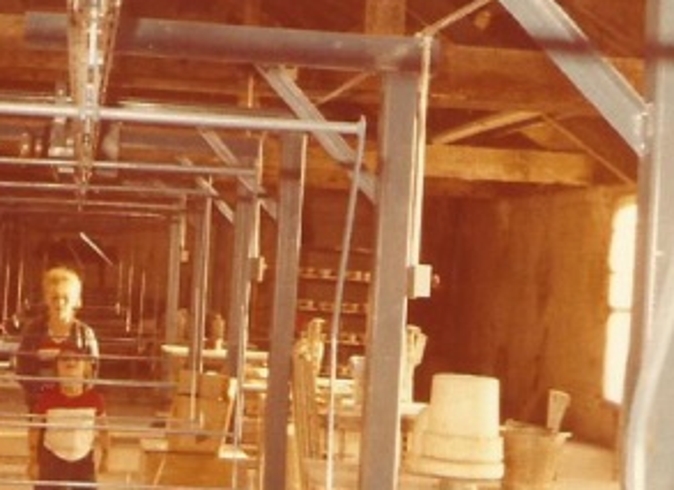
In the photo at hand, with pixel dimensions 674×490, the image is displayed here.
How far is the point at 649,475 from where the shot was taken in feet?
8.56

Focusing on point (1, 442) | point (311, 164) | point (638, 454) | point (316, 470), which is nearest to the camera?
point (638, 454)

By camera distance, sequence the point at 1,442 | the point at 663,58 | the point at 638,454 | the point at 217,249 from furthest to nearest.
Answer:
the point at 217,249 > the point at 1,442 > the point at 663,58 > the point at 638,454

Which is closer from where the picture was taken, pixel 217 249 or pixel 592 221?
pixel 592 221

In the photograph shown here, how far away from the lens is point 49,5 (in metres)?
15.9

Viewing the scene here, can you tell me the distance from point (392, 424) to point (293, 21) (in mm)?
10247

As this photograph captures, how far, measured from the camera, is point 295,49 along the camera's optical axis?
4.67m

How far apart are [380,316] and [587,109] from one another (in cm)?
515

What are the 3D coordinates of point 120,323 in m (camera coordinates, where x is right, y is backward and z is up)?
(-2.97, -20.34, -1.07)

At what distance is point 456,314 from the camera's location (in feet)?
71.0

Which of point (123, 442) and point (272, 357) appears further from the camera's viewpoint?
point (123, 442)

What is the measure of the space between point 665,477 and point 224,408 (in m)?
6.94

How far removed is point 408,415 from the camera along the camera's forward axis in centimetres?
843

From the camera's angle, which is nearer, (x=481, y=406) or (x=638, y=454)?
(x=638, y=454)

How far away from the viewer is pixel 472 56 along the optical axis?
8.87m

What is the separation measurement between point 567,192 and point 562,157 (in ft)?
6.93

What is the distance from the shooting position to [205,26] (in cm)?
458

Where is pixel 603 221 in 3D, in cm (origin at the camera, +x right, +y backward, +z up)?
(275, -1580, 23)

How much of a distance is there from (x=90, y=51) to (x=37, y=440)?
5.90 meters

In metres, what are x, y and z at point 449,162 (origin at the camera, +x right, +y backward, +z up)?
(1.07, -14.47, 0.79)

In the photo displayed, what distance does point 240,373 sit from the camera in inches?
299

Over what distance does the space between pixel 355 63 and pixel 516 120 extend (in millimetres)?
9778

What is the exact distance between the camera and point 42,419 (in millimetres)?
8059
